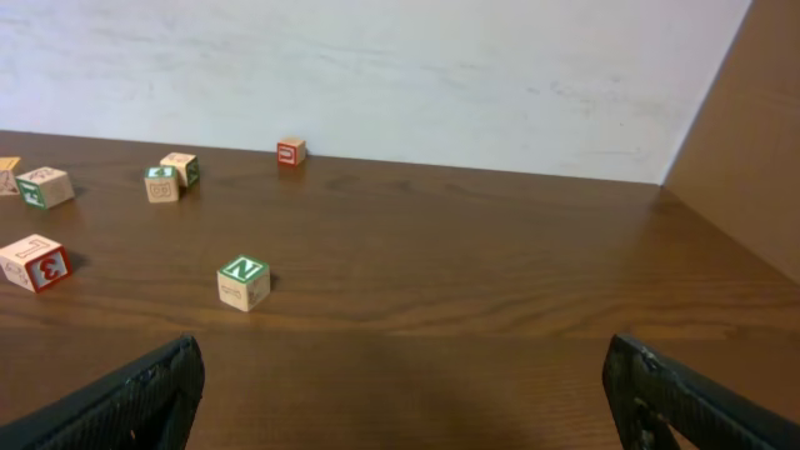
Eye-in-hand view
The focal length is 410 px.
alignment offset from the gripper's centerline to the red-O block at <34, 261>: Left: 276 millimeters and down: 82 millimeters.
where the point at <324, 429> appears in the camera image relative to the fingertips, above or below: Below.
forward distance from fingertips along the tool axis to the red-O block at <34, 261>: 192 millimeters.
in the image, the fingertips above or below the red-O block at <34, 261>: Below.
